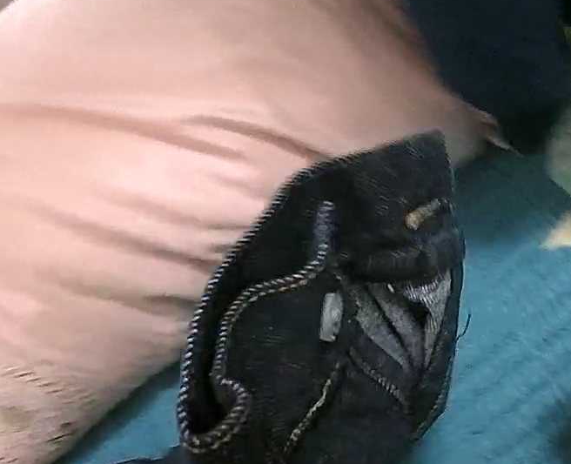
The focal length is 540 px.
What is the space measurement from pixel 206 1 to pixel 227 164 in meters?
0.10

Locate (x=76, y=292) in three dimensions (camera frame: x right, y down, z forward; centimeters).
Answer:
(-13.3, 3.4, 32.0)

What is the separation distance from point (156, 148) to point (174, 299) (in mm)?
100

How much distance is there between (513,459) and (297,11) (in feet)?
0.91

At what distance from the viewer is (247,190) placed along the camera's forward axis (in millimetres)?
311

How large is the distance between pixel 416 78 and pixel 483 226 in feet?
0.38

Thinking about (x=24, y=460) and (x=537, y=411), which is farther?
(x=24, y=460)

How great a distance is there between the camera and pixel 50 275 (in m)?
0.32

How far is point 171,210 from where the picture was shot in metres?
0.31

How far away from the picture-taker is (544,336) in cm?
29.0

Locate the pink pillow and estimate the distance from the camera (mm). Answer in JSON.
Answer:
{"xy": [63, 245], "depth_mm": 312}

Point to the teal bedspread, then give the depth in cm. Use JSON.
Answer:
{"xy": [524, 420], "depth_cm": 27.0}

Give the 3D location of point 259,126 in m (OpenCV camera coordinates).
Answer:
(-0.014, -0.060, 0.300)

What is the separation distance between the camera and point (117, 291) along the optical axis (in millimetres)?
323

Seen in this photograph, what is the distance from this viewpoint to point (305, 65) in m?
0.29

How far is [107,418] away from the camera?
42.9 cm

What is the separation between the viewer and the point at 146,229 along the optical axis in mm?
311
